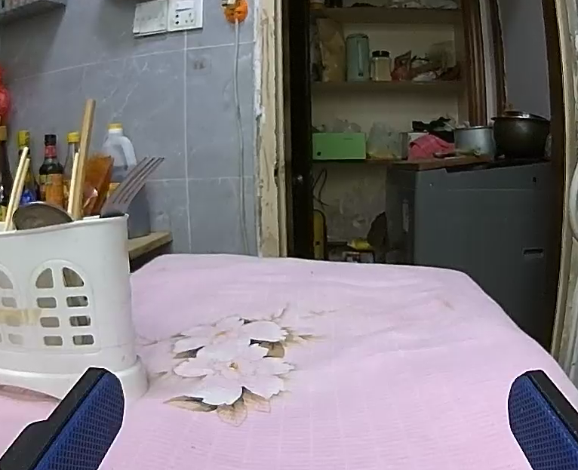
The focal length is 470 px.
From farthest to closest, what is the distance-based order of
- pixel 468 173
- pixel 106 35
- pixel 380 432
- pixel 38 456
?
pixel 468 173 → pixel 106 35 → pixel 380 432 → pixel 38 456

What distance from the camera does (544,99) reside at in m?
1.382

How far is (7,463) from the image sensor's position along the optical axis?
66mm

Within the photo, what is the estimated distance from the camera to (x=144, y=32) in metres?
0.973

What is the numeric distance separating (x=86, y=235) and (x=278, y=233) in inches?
29.61

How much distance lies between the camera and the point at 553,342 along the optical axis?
3.322ft

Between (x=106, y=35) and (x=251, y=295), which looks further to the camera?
(x=106, y=35)

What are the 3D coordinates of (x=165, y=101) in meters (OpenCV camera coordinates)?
(-0.281, -0.301, 0.998)

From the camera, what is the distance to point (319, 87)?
2211 millimetres

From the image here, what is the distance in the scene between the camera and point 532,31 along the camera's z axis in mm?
1418

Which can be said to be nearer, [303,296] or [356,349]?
[356,349]

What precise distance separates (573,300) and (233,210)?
821 millimetres

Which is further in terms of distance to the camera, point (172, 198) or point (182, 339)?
point (172, 198)

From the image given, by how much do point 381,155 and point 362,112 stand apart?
0.245 m

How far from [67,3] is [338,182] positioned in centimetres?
155.8

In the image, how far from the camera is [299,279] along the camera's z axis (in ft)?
1.914

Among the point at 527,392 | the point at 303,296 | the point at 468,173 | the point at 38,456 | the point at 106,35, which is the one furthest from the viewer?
the point at 468,173

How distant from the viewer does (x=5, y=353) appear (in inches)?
11.32

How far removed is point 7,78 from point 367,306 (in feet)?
3.734

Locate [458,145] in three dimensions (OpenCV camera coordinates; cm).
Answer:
(61.1, -32.4, 158.5)

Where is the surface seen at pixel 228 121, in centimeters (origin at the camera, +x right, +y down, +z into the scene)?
(-13.4, -24.9, 99.2)

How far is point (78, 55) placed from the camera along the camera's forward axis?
1.008m

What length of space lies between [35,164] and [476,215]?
4.061 ft
